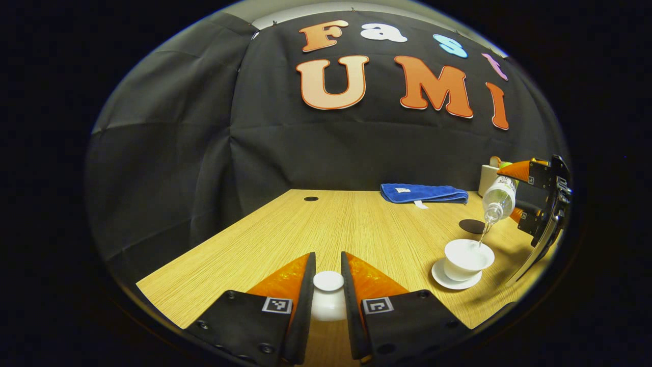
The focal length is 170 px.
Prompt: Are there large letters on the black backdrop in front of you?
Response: Yes, there are.

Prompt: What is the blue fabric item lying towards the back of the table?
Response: It is a folded blue towel.

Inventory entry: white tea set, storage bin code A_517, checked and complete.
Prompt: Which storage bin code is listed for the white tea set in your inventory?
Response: Bin code A_517

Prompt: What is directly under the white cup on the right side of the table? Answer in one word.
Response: Saucer

Prompt: what is distance of the spot at x=404, y=294 to the camera
Roughly is fine.
Response: 64 mm

Prompt: What's the front-to-back distance from the spot at x=293, y=295 to the wooden table at x=316, y=229, relative to the camera? Roughly is fine.
Response: 302 mm

Prompt: what's the real distance the folded blue towel at x=424, y=193 to the wooden table at x=316, y=229
Roughly is fine.
Response: 455 mm

Prompt: Answer this for the image: the white teacup lid at x=328, y=298 closer to the camera than the spot at x=226, y=119? (Y/N)
Response: Y

